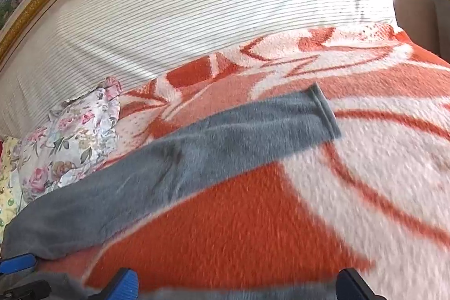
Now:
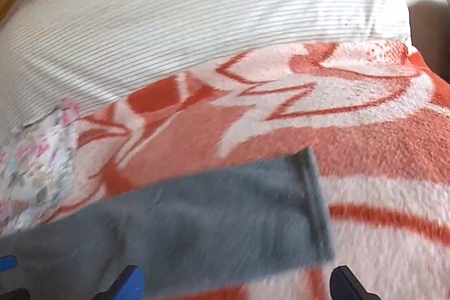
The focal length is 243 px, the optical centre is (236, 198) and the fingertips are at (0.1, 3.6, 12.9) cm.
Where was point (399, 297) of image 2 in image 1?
[394, 157]
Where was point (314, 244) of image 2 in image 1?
[326, 128]
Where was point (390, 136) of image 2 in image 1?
[374, 77]
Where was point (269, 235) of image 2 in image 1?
[294, 128]
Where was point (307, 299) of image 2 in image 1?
[327, 163]
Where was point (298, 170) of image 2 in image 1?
[310, 96]
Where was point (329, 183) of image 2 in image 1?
[332, 102]
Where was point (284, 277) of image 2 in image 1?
[308, 152]
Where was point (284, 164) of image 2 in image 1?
[299, 94]
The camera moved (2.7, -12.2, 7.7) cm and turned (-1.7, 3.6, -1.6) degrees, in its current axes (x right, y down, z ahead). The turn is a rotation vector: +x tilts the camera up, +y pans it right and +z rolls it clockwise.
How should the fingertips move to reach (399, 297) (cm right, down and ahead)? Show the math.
In image 1: (394, 157)
Lens distortion: too large to triangulate
Depth by eye ≈ 14.1 cm
Right of the camera ≈ 12.3 cm
Down from the camera ≈ 7.5 cm
From the fingertips = (right, down, depth) - fingertips = (12.3, 7.5, 14.1) - (0.1, 3.6, 12.9) = (12.2, 3.9, 1.2) cm
Is that point where the fingertips would close? no
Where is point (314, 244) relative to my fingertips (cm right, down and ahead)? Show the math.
In image 1: (326, 128)
Lens distortion: too large to triangulate
Depth by eye ≈ 18.4 cm
Right of the camera ≈ 6.2 cm
Down from the camera ≈ 3.7 cm
From the fingertips = (right, down, depth) - fingertips = (6.2, 3.7, 18.4) - (0.1, 3.6, 12.9) = (6.1, 0.1, 5.5) cm
Is that point where the fingertips would close? no
